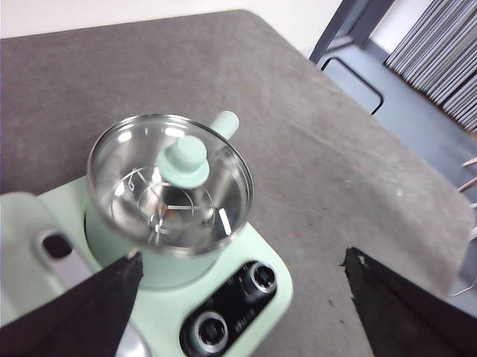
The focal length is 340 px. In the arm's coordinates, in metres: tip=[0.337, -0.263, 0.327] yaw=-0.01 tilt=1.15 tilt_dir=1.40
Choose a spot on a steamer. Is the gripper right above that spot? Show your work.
Steamer: pixel (120, 249)
Spot straight below the gripper: below the picture
Offset right in the picture: about -0.054 m
Offset up in the picture: about 0.093 m
Picture right, in the arm's axes = (cos(yaw), sin(yaw)) = (cos(-0.01), sin(-0.01)) = (1.000, -0.010)
Picture up, in the arm's axes = (-sin(yaw), cos(yaw)) = (0.010, 1.000)
Move = offset right * picture right + offset up * picture up = -0.054 * (1.000, -0.010) + 0.093 * (0.010, 1.000) = (-0.053, 0.094) m
Target = tip + move = (0.337, -0.263) + (-0.053, 0.094) = (0.284, -0.169) m
Length of the move = sqrt((-0.053)^2 + 0.094^2) = 0.108 m
Lined up (within 0.02 m)? 0.108 >= 0.02, so no
